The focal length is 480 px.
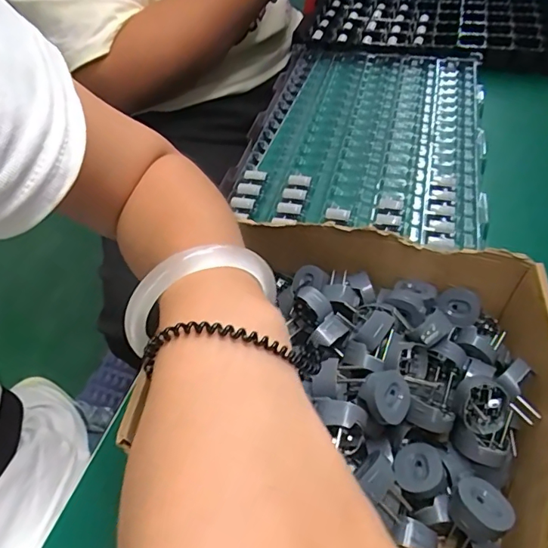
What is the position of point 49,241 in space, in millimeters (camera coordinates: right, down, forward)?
(-649, -95, 1431)

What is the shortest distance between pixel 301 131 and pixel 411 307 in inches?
10.69

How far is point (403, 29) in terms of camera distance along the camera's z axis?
604mm

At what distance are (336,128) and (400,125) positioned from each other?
0.066 m

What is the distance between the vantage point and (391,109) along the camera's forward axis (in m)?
0.505

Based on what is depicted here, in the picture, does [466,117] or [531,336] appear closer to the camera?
[531,336]

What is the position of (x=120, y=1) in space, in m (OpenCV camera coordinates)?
(-0.180, -0.322, 0.567)

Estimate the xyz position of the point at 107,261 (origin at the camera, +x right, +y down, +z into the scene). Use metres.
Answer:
(-0.208, -0.016, 0.618)

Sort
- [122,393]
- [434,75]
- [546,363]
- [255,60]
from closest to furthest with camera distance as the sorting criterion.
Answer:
[546,363], [434,75], [122,393], [255,60]

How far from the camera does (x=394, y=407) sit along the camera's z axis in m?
0.252

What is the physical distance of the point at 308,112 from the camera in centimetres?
52.2

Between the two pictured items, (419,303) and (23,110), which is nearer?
(23,110)

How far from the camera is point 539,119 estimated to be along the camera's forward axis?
49.9cm

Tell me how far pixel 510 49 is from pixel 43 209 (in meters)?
0.559

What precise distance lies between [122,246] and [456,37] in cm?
49.5

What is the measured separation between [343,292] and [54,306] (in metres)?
1.298

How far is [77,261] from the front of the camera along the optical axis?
142.8 centimetres

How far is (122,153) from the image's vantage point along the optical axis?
27.7 centimetres

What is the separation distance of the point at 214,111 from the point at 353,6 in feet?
0.830

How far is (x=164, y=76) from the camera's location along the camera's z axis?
702 millimetres

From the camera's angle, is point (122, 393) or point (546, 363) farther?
point (122, 393)

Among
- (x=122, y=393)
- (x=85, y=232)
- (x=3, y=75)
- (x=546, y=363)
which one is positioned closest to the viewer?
(x=3, y=75)

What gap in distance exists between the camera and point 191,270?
20.3 cm
